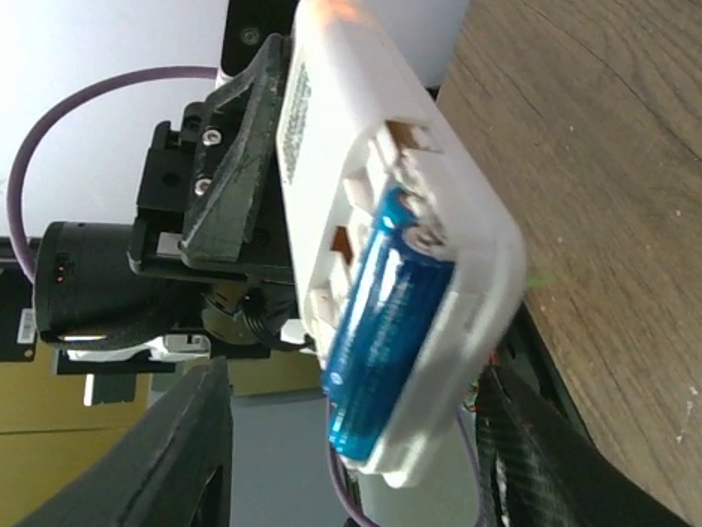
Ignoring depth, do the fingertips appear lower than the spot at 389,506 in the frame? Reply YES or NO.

NO.

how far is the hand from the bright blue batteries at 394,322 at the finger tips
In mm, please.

24 mm.

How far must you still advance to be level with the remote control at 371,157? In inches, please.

0.7 in.

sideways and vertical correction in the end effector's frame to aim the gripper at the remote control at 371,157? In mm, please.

1 mm left / 35 mm up.

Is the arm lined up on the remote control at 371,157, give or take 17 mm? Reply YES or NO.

NO.

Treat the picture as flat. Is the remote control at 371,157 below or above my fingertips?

Above.

